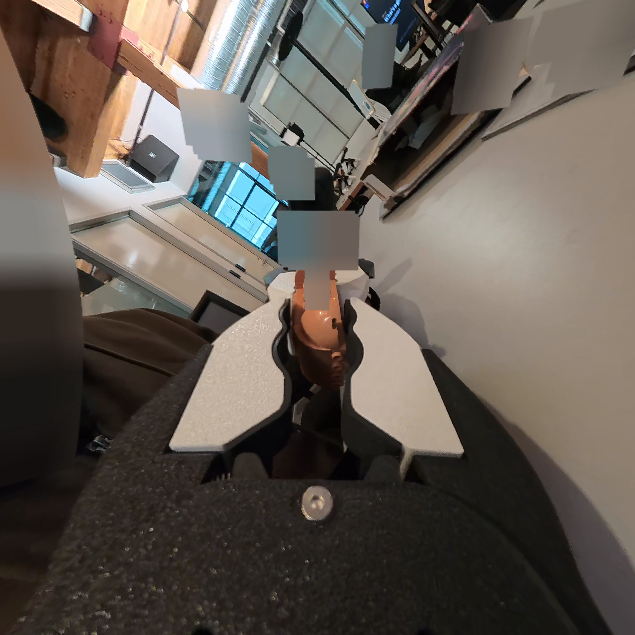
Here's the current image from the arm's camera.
What's the as-the-crow-flies distance from the surface at 619,163 to the surface at 129,418? Use inches. Answer in JSON.
Answer:
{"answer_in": 16.5}
What distance separates the surface at 619,163 from the camera? Use inches. Answer in JSON.
Answer:
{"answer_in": 6.7}
Which is closer to the camera if you compare the surface at 449,336 and the surface at 136,203? Answer in JSON.
Answer:
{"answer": "surface at 449,336"}
Depth reading at the surface at 322,338? Use inches. Answer in JSON.
Answer:
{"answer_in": 4.7}
Which is nearer in depth, the surface at 129,418 or the surface at 165,35? Answer in JSON.
Answer:
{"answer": "surface at 129,418"}
Judging from the image, how far is the surface at 322,338 from the surface at 165,35? Use inches. Answer in JSON.
Answer:
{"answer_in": 204.4}
Work out how far the surface at 146,264 is from the camera's viewpoint. Use inches. Answer in JSON.
Answer:
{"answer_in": 101.2}
